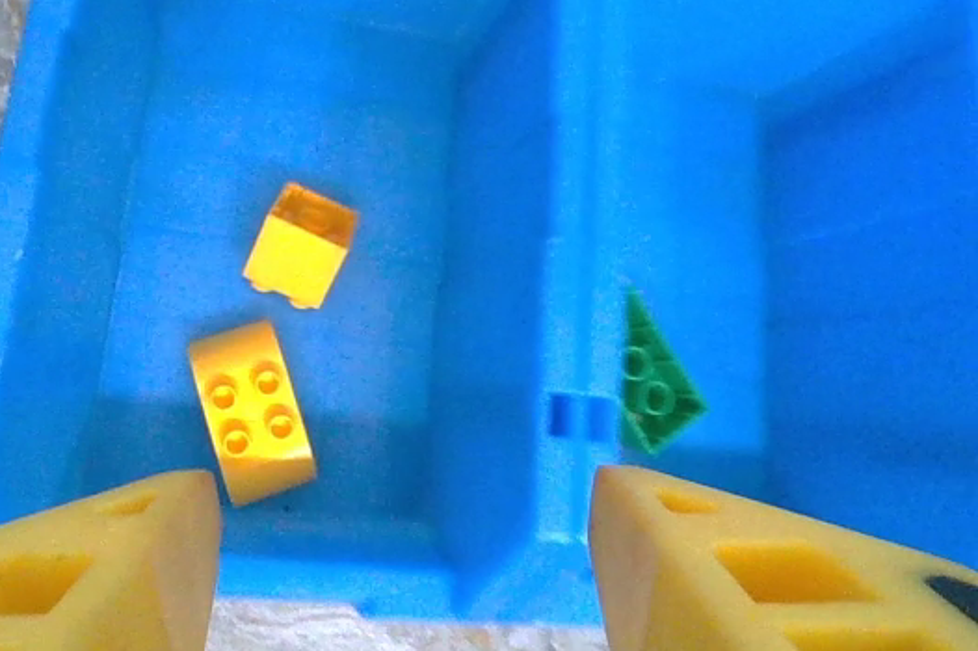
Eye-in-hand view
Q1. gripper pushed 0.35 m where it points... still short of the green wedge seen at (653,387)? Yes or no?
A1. no

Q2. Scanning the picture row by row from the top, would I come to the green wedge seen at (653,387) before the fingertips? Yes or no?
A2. yes

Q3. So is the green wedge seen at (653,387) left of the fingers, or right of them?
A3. right

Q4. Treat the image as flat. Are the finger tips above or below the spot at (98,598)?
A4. above

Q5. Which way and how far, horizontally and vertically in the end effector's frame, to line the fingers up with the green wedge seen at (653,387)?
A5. 0.100 m to the right / 0.107 m down

